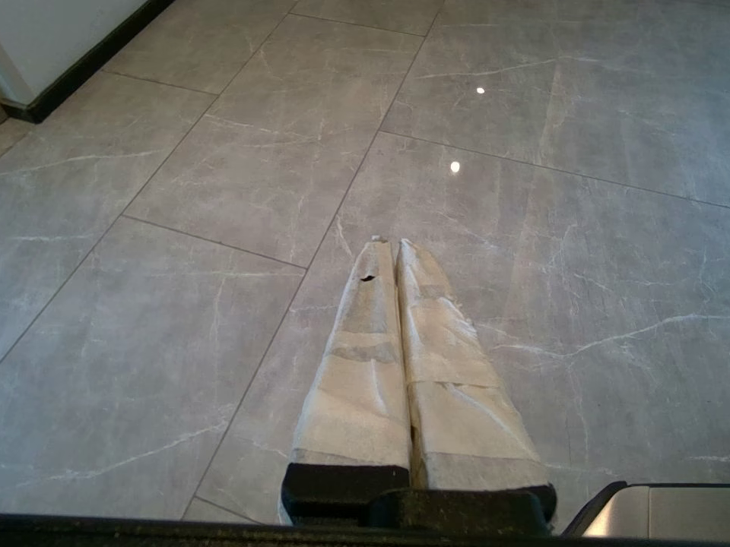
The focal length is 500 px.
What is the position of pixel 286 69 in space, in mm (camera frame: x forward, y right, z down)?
(1301, -209, -537)

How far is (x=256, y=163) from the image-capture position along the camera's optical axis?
1.090 m

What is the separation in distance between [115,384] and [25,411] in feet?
0.463

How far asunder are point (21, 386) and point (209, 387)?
12.25 inches

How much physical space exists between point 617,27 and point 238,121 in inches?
43.00

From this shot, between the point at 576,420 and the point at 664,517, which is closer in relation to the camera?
the point at 664,517

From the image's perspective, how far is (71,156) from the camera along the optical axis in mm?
1099

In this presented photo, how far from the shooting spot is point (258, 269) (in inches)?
36.21

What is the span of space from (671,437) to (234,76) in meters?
1.224

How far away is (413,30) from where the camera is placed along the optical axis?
1409 millimetres

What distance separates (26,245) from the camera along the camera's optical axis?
0.945m

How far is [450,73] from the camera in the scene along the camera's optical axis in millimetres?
1289

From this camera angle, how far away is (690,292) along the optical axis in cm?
89.6

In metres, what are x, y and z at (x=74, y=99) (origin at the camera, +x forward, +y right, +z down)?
(1.222, -0.734, -0.439)

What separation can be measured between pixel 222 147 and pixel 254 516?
786mm

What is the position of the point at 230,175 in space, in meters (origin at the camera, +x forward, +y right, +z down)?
(1.067, -0.294, -0.213)

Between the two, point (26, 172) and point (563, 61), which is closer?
point (26, 172)

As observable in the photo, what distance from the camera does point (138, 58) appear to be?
1334mm

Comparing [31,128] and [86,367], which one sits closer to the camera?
[86,367]

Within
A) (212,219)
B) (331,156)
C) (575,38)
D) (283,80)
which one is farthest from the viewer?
(575,38)

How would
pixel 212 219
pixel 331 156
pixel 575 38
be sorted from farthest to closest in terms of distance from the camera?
1. pixel 575 38
2. pixel 331 156
3. pixel 212 219

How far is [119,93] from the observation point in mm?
1236

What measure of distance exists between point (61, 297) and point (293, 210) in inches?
18.17
